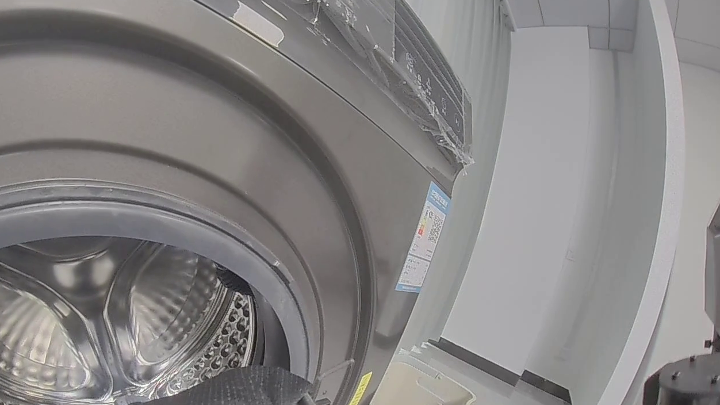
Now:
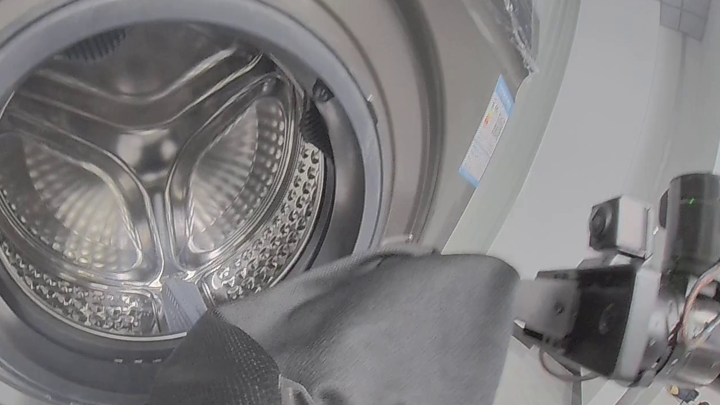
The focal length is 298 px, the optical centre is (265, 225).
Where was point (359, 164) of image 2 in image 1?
[277, 322]
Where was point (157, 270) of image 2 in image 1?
[107, 387]
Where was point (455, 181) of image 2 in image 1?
[393, 298]
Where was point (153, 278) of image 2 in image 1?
[103, 394]
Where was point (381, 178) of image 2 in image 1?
[304, 328]
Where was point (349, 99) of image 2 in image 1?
[253, 272]
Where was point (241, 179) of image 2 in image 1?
[183, 294]
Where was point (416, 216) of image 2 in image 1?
[355, 341]
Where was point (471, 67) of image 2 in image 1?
[396, 188]
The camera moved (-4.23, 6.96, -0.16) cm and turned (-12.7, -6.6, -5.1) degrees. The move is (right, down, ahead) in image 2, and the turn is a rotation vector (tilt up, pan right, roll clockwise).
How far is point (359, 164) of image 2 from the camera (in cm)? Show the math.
Match in image 1: (277, 322)
Lens distortion: small
Corrected for the turn = (277, 322) rotated by (12.7, 6.6, 5.1) degrees = (305, 256)
Parallax in y = 256 − 164 = 92 px
Pixels from centre = 256 − 225 = 31 px
Depth = (focal length × move down − pixels from centre × move ahead) / parallax = (298 × 6.96 − 31 × (-0.16)) / 92 = (2074.08 − (-4.96)) / 92 = 2079.04 / 92 = 22.6 cm
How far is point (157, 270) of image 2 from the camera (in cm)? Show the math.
Match in image 1: (107, 387)
Lens distortion: too large to triangulate
Estimated depth ≈ 51.8 cm
